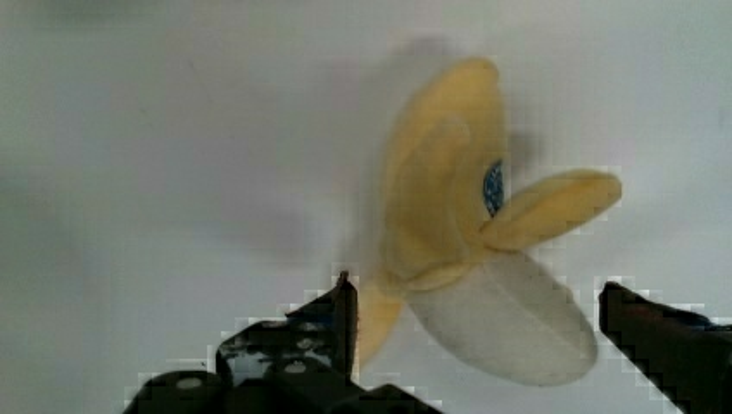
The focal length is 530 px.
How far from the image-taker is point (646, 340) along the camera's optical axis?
5.80 inches

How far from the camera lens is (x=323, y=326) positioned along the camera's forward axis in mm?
124

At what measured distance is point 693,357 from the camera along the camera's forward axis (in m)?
0.126

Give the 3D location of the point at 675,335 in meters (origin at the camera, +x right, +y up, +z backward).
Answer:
(0.075, -0.033, -0.133)

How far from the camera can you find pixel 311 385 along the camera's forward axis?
0.096 metres

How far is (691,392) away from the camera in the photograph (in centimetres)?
12.7

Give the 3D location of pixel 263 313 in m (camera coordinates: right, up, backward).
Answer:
(-0.042, -0.043, -0.203)

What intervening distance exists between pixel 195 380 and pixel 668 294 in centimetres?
18.3

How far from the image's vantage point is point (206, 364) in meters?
0.200

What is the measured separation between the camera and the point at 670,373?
136 millimetres

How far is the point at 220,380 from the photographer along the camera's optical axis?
0.324 feet

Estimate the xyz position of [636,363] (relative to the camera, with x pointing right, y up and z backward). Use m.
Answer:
(0.075, -0.046, -0.153)

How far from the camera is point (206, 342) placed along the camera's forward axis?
200 mm
